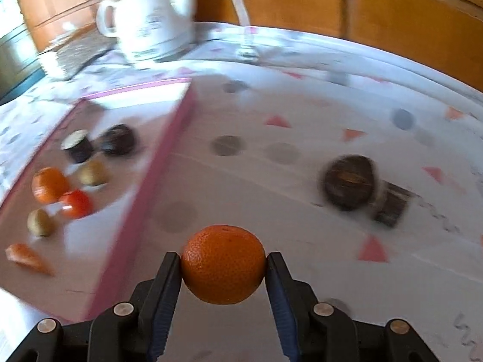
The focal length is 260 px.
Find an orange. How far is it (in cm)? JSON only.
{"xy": [222, 260], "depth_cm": 10.6}
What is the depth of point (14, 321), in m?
0.163
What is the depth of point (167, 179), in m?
0.243
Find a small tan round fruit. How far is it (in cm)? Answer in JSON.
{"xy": [40, 225], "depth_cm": 20.7}
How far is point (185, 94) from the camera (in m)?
0.294
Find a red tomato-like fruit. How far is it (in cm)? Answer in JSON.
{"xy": [76, 206], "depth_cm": 21.4}
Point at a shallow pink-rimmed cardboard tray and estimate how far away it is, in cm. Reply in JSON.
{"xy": [91, 252], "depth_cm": 20.0}
